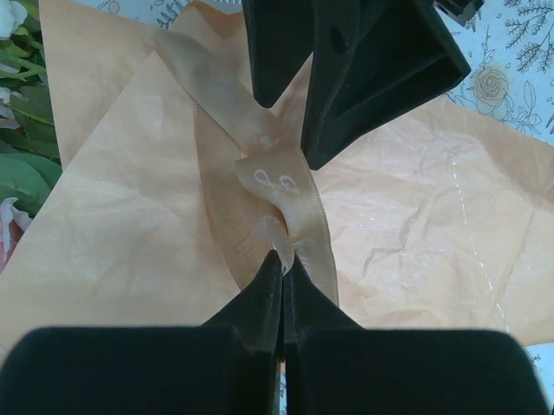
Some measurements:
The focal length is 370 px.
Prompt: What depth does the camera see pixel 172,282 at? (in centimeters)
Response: Somewhere near 19.3 cm.

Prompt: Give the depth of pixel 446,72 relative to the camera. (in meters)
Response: 0.144 m.

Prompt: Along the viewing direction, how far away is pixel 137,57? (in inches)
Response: That's 8.9 in.

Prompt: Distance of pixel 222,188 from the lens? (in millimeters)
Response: Looks like 202 mm.

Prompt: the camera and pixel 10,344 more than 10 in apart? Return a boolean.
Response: false

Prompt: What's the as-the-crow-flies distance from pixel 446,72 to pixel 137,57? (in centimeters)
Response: 17.6 cm or so.

